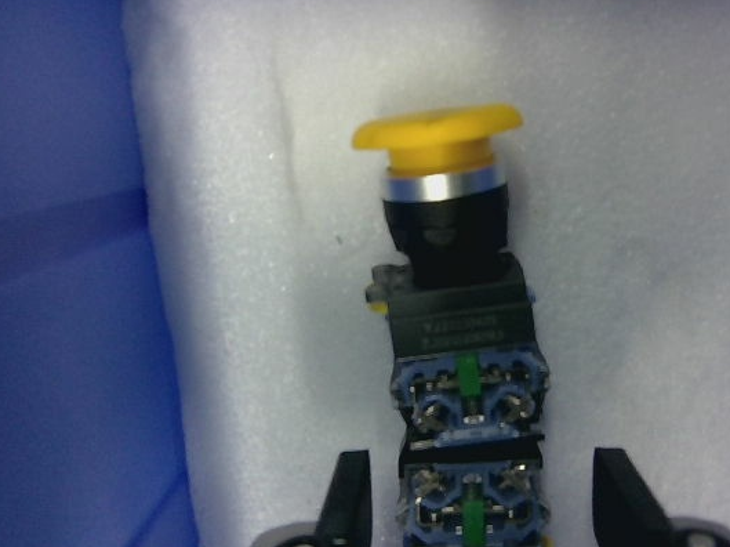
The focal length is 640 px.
For the TCP to aim directly at the yellow button located at column 433, row 141, the required in-plane correction is 0.012 m left and 0.084 m up.
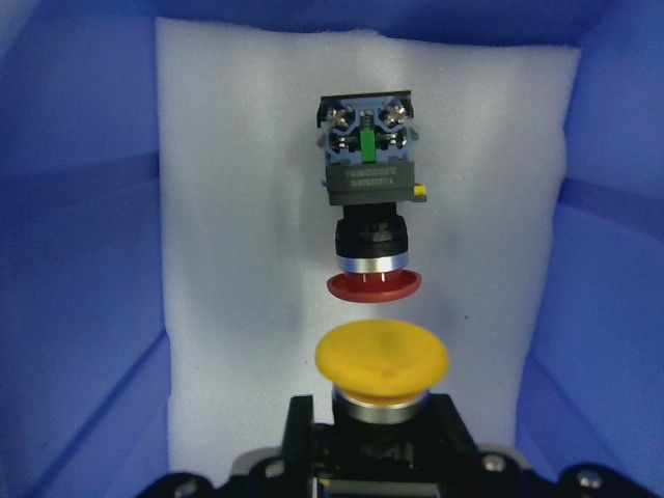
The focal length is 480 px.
For the TCP to aim directly at the yellow button located at column 379, row 360, the required in-plane correction is 0.002 m right and 0.027 m up.
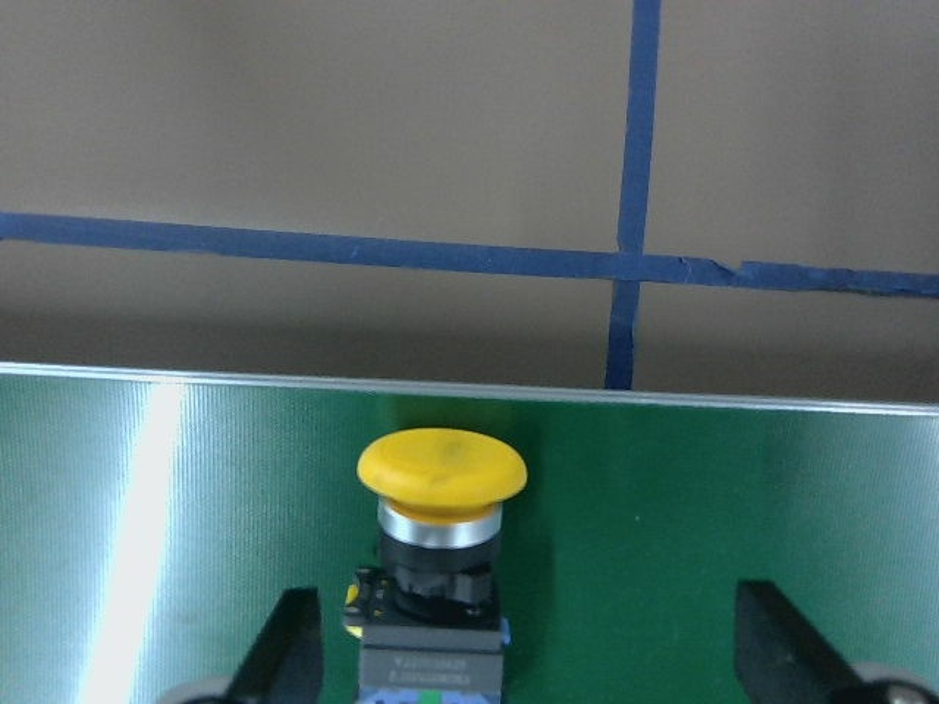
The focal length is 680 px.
For the TCP to aim directly at the yellow button located at column 442, row 475, the required in-plane correction is 0.019 m left and 0.028 m up.
